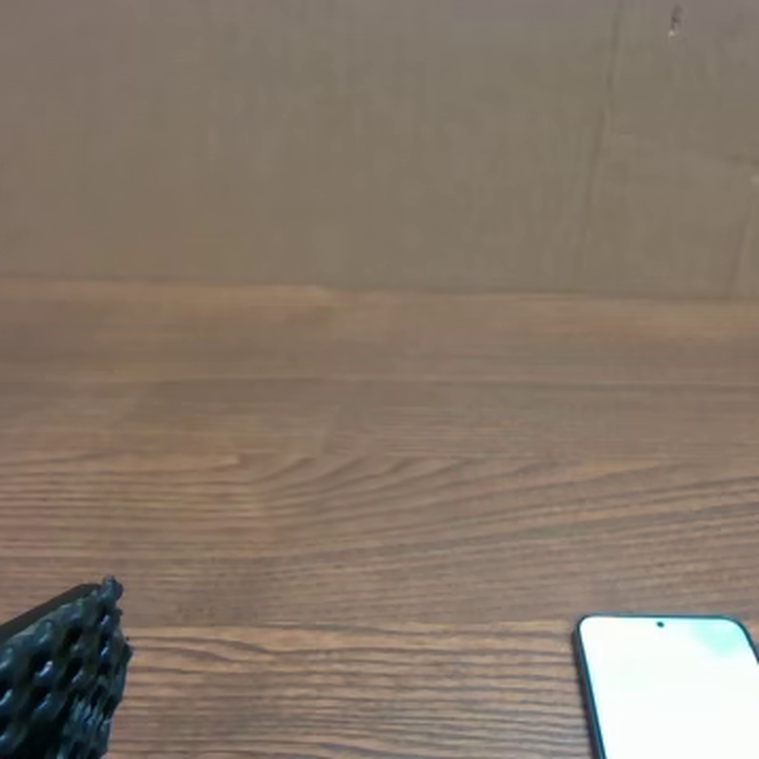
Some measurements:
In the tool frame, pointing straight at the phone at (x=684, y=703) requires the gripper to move down.
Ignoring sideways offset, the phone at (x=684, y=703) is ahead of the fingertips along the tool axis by 4 in.
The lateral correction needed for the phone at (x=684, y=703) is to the right.
